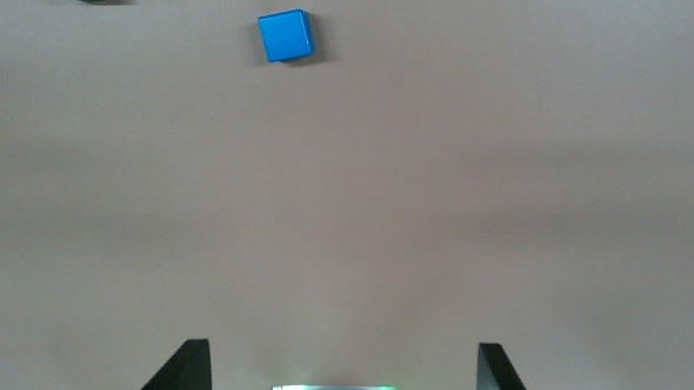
hmm, the blue cube located at (286,32)... left of my hand or right? Use a full sentence.
Answer:
Relative to the gripper, the blue cube located at (286,32) is on the left.
Along the approach direction, how far is the blue cube located at (286,32) past the fingertips? Report lengths in millimeters. Use a full sentence.
Answer:
Depth-wise, along the approach, the blue cube located at (286,32) lies in front of the fingers by 366 mm.
For the hand to aim right at the blue cube located at (286,32), up or down according to its camera? Use a full sentence.
Answer:
In the wrist camera image, pointing straight at the blue cube located at (286,32) requires the gripper to move up.
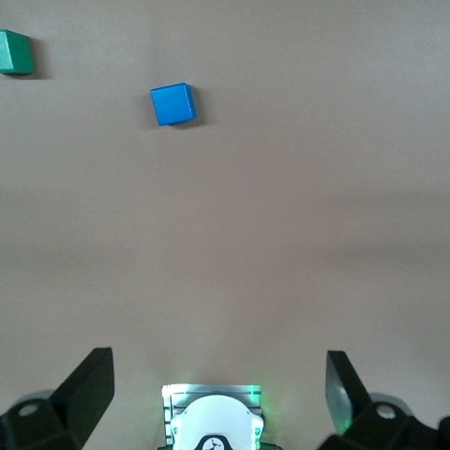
hmm, the blue cube located at (173,100)... left of my hand or right? Use a full sentence.
Answer:
Relative to the gripper, the blue cube located at (173,100) is on the left.
Along the approach direction, how far is the blue cube located at (173,100) past the fingertips? Report lengths in millimeters. Use a full sentence.
Answer:
Depth-wise, along the approach, the blue cube located at (173,100) lies in front of the fingers by 361 mm.
For the hand to aim right at the blue cube located at (173,100), up or down according to its camera? Use a full sentence.
Answer:
In the wrist camera image, pointing straight at the blue cube located at (173,100) requires the gripper to move up.
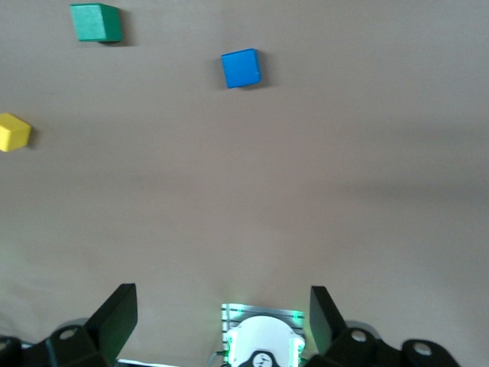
Along the approach direction, how far is the blue cube located at (240,64) past the fingertips? Report lengths in millimeters. Use a full sentence.
Answer:
Depth-wise, along the approach, the blue cube located at (240,64) lies in front of the fingers by 305 mm.
For the hand to aim right at the blue cube located at (240,64), up or down according to its camera? Use a full sentence.
Answer:
In the wrist camera image, pointing straight at the blue cube located at (240,64) requires the gripper to move up.
